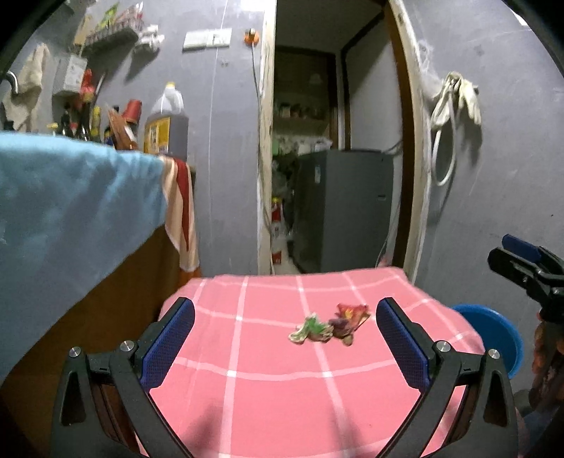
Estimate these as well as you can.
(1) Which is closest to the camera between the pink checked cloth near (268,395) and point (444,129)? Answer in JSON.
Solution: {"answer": "pink checked cloth near (268,395)"}
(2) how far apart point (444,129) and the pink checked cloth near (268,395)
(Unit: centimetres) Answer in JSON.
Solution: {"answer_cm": 109.6}
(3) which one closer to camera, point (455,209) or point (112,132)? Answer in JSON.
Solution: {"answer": "point (112,132)"}
